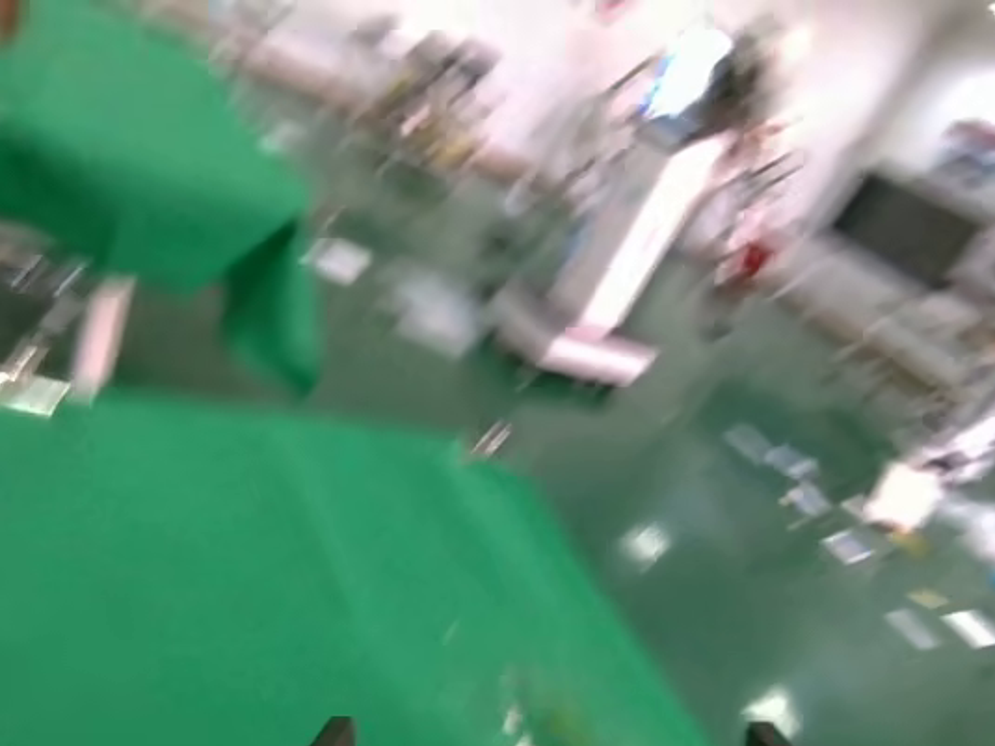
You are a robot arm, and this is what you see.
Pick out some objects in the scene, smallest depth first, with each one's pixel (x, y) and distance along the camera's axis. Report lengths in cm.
1. white kiosk robot: [713, 86]; 265.4 cm
2. white paper sheet: [343, 263]; 320.1 cm
3. white paper sheet: [845, 546]; 328.1 cm
4. black monitor: [921, 235]; 572.4 cm

